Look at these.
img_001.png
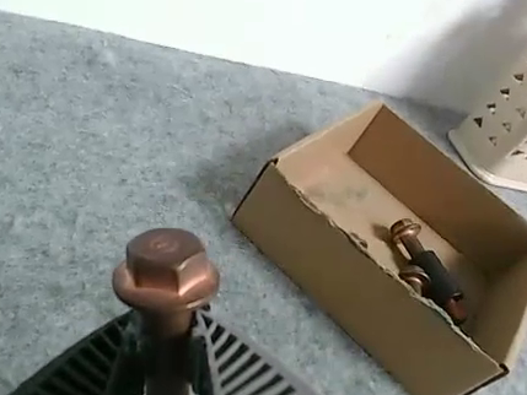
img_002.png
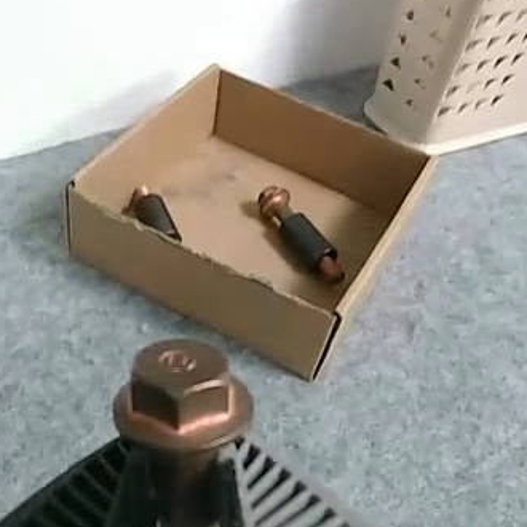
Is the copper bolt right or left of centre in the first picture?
left
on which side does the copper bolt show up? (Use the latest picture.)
left
